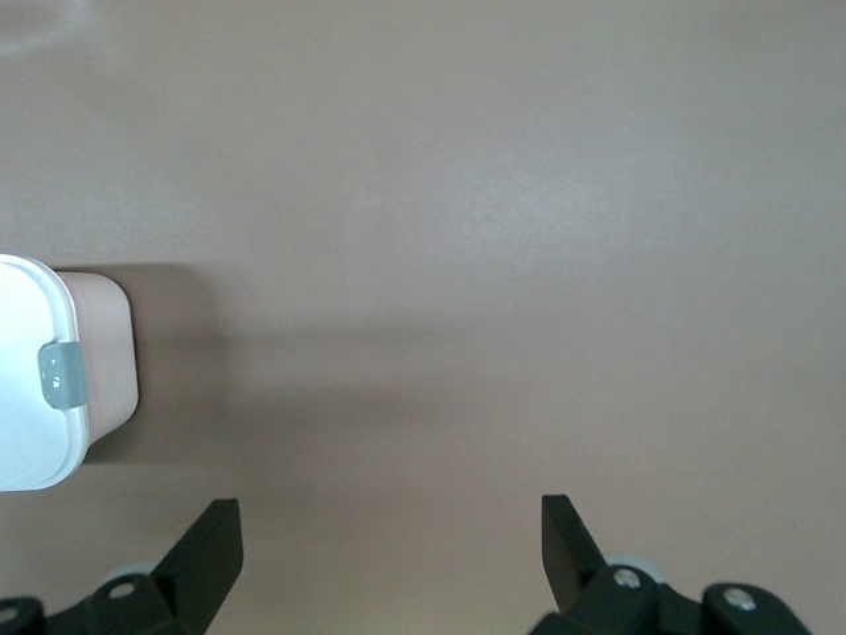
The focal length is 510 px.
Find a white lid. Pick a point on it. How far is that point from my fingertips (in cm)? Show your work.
Where the fingertips would meet: pixel (392, 505), depth ≈ 16.4 cm
White lid: pixel (42, 373), depth ≈ 49.1 cm
Ahead = object depth − fingertip depth = 49.1 − 16.4 = 32.7 cm
Right of the fingertips ≈ -36.1 cm
Down from the fingertips ≈ -0.7 cm
Straight-line distance = √(ahead² + right² + down²) = √(32.7² + (-36.1)² + (-0.7)²) = 48.7 cm
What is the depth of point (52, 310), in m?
0.488
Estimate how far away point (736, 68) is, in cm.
56.2
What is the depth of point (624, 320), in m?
0.605
